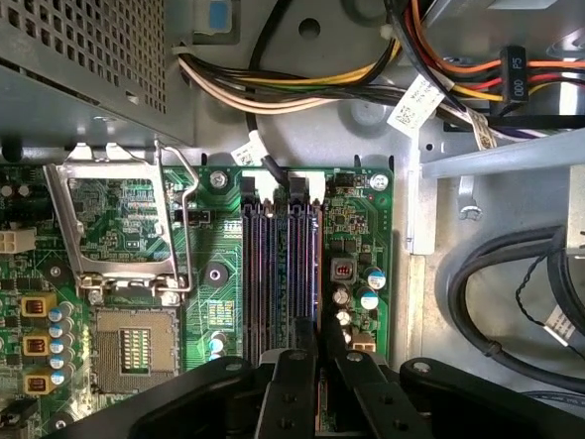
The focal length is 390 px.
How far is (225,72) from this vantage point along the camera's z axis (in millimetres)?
165

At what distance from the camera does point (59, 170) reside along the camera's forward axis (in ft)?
0.508

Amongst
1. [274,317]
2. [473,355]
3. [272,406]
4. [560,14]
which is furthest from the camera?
[473,355]

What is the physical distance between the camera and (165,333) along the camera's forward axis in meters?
0.181

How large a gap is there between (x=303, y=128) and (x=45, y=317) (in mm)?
149

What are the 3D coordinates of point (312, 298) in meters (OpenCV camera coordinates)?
(0.008, 0.033, 0.162)

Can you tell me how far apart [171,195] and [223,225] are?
0.087 ft

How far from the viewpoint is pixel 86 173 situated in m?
0.155

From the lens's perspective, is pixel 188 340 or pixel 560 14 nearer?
pixel 560 14

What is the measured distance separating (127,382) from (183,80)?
0.463ft

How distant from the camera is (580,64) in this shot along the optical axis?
154 millimetres

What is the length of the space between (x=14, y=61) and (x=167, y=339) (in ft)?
0.468

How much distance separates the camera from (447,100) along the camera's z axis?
5.91 inches

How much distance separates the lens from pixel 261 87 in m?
0.171

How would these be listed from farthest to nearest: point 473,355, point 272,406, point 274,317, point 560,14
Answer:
1. point 473,355
2. point 274,317
3. point 560,14
4. point 272,406

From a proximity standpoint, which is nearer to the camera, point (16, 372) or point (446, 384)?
point (446, 384)

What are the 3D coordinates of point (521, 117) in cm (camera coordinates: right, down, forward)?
(9.2, -4.1, 15.7)

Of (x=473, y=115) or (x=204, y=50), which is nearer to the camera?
(x=473, y=115)

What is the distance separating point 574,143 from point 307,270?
0.342 feet

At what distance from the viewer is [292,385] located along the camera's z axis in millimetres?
97

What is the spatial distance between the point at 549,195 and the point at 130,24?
0.636ft

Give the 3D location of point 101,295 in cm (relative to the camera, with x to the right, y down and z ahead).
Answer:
(-8.8, 3.5, 17.9)

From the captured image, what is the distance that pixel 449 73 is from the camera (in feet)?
0.488
